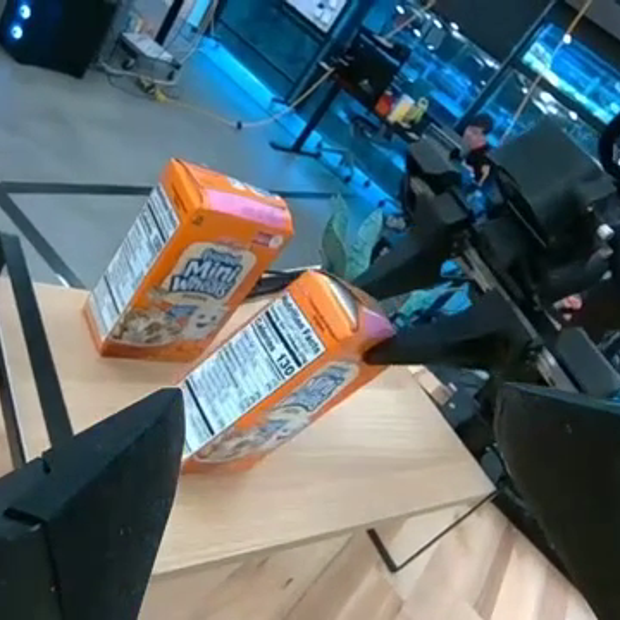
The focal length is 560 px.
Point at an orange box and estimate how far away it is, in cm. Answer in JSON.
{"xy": [210, 231], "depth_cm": 29.8}
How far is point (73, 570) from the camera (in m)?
0.066
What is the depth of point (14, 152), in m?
2.399
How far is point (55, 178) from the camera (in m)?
2.430
